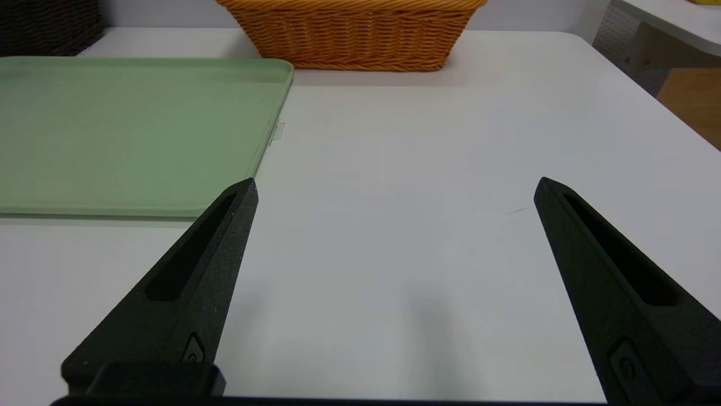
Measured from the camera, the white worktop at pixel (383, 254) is 241 mm away.
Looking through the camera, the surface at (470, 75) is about 447 mm away.
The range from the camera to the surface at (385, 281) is 225 mm.
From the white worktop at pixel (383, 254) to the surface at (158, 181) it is 192 mm.
